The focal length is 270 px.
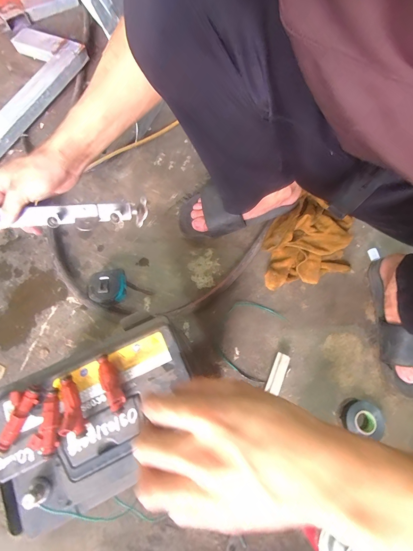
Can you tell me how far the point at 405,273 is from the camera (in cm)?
46.6

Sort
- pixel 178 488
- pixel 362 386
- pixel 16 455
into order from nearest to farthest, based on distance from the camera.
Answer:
1. pixel 178 488
2. pixel 16 455
3. pixel 362 386

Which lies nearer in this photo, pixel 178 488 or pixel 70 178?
pixel 178 488

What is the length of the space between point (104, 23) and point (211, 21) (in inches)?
15.93

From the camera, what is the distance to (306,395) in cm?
50.7

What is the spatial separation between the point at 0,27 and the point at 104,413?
1.104 meters

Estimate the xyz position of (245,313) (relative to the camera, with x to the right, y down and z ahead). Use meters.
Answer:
(0.081, 0.079, 0.555)

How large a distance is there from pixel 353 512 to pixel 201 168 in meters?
0.643

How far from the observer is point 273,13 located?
0.196m

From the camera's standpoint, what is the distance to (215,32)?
0.199m

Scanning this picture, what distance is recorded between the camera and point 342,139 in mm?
269

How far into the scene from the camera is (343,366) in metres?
0.533

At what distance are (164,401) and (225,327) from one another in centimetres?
35.3

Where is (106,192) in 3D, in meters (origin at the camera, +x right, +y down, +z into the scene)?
(-0.234, -0.194, 0.628)

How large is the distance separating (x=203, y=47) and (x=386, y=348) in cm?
56.8

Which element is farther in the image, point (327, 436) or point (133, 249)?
point (133, 249)

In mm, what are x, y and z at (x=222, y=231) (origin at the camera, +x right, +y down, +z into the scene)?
(36, -96, 582)

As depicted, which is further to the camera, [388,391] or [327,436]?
[388,391]

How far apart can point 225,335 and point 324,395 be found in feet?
0.706

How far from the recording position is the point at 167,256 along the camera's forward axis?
0.582 meters

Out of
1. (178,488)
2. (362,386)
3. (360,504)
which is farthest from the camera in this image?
(362,386)

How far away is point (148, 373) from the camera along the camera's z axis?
337 mm

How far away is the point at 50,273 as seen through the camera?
0.571 metres
